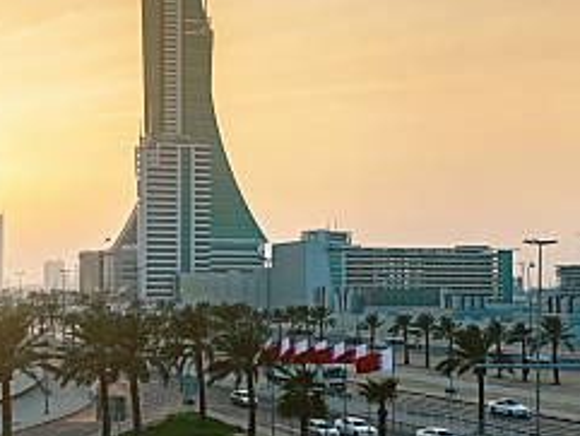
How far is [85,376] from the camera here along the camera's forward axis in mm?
72751

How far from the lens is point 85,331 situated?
71514 mm

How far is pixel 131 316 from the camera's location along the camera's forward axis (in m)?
74.4

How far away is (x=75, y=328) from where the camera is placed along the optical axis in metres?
73.5

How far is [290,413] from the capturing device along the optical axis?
228 feet

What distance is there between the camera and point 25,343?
6087cm

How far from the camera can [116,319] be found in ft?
243
